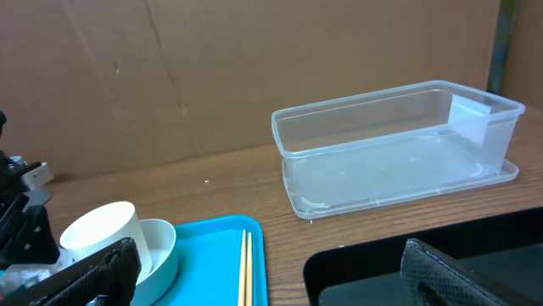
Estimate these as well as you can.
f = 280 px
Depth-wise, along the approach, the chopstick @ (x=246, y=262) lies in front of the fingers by 172 mm.
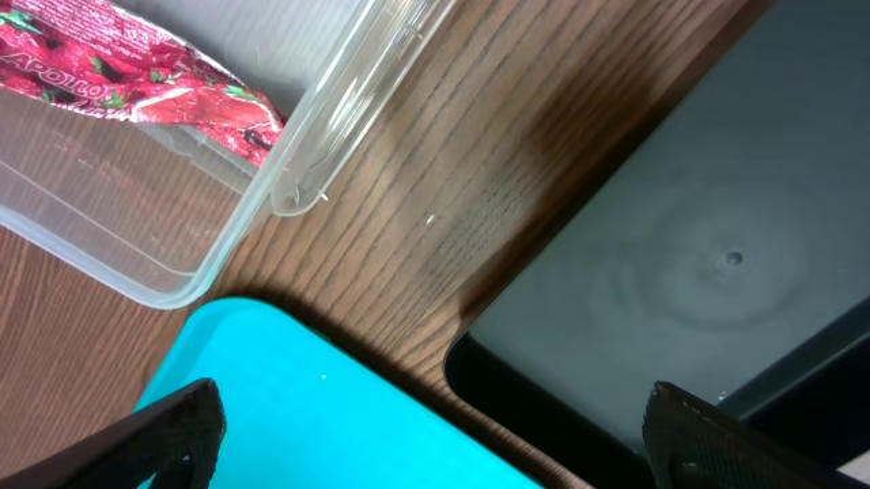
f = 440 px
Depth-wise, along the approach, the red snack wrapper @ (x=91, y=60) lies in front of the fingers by 133 mm.
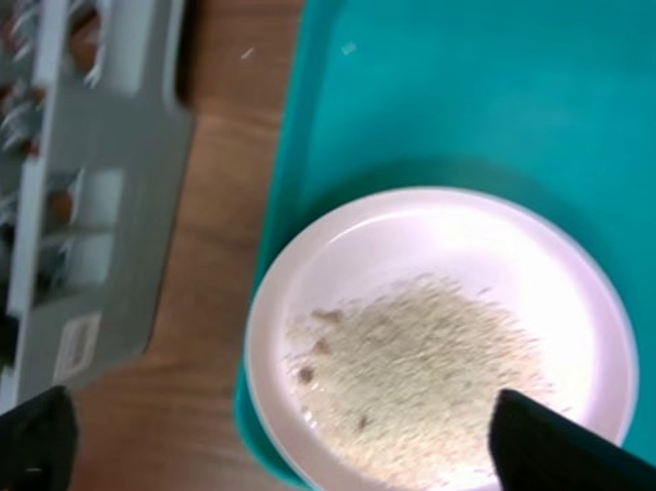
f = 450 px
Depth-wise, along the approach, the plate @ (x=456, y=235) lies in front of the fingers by 135 mm.
